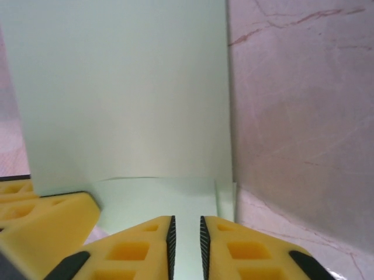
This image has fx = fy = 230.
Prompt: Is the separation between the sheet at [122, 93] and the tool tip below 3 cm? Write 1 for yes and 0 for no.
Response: 0

